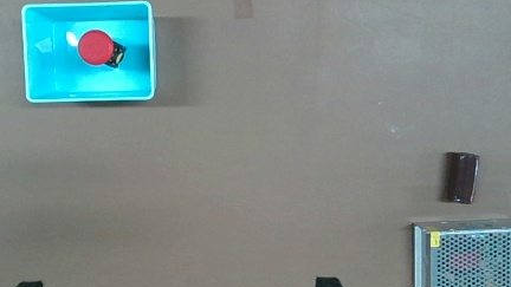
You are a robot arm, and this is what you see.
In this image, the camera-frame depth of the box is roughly 54.7 centimeters.
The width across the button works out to 3.7 centimeters.
